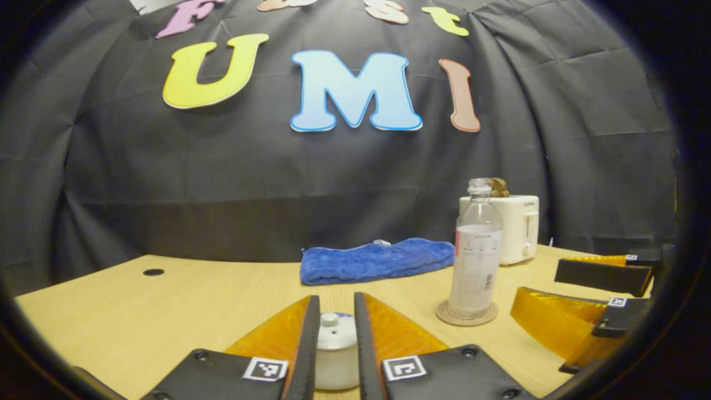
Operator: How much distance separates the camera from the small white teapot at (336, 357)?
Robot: It's 0.147 m away.
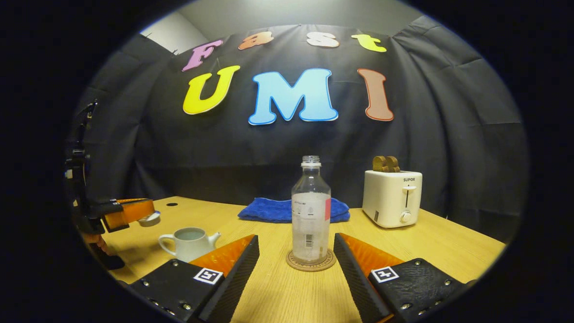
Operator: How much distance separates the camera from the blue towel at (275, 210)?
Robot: It's 0.495 m away.
